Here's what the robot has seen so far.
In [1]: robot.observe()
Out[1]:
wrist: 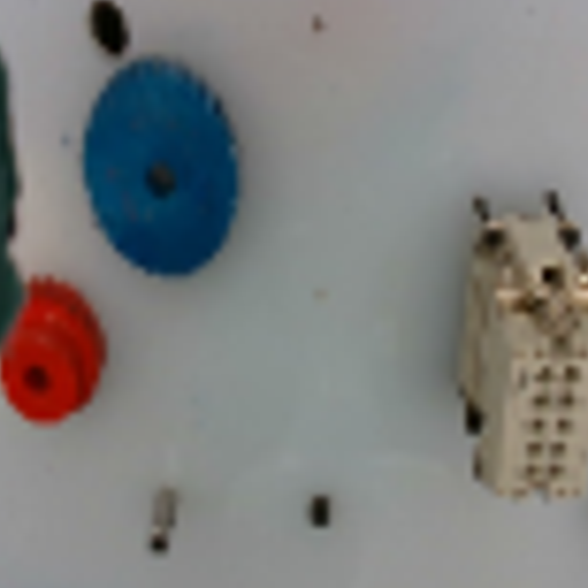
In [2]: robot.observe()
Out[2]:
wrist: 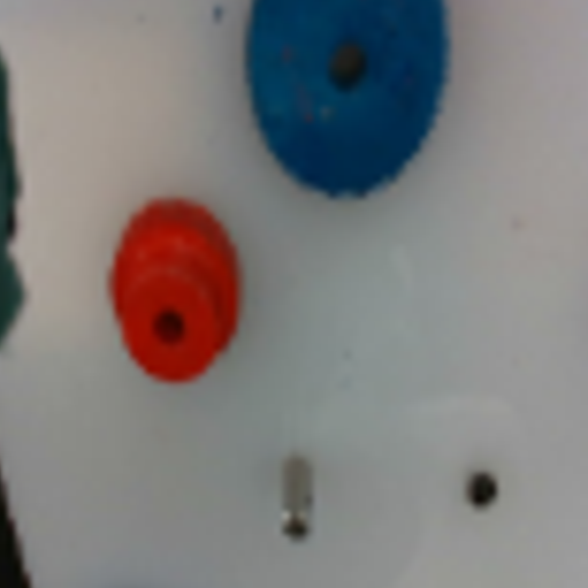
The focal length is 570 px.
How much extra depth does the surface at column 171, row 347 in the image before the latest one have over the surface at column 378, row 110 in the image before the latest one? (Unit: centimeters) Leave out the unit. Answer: 5.3
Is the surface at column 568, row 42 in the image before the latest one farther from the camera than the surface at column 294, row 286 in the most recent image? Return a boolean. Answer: false
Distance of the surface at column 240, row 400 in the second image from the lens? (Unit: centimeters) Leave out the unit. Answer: 36.6
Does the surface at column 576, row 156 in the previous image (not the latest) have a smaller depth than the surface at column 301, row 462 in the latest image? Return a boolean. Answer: true
